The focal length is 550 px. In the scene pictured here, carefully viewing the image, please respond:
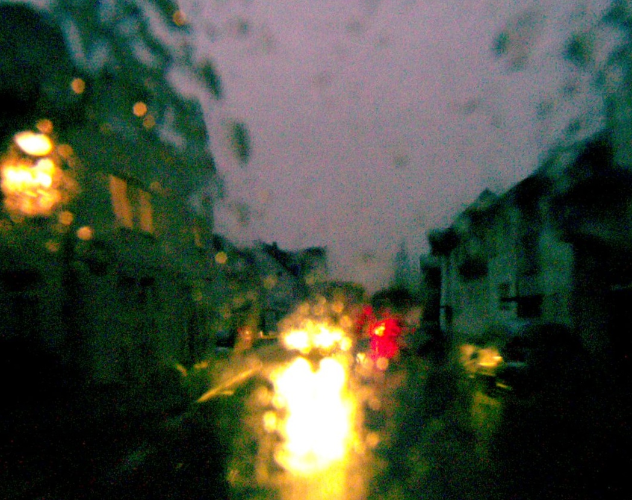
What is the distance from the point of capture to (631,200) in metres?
13.6

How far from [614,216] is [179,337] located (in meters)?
12.5

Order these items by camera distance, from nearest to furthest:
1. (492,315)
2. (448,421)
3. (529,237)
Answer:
(448,421)
(529,237)
(492,315)

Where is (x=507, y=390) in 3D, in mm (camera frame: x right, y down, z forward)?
(4415, 3256, 12633)

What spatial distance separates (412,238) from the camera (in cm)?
3557

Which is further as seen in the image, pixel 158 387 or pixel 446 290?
pixel 446 290

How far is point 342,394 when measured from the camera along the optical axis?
12073 millimetres

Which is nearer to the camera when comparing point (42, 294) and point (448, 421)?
point (448, 421)

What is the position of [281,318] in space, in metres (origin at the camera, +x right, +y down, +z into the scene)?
(-5.00, 9.55, 75.59)

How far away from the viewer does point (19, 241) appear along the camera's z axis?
12304 millimetres

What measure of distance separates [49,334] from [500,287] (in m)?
22.1

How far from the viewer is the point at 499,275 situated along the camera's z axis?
91.9 feet

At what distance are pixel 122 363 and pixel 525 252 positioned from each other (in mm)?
18079

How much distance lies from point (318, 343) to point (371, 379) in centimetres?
1332

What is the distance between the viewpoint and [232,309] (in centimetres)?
5665

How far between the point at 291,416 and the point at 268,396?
3.37m

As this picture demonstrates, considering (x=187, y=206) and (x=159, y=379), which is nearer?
(x=159, y=379)

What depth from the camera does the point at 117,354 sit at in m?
12.9

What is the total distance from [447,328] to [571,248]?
22.1m

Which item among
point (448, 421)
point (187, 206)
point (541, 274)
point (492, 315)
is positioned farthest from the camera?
point (492, 315)

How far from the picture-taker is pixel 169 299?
1648 centimetres

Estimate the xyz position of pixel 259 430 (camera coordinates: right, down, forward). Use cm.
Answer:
(-90, 281, 826)

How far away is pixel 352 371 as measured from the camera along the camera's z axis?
18.1 metres
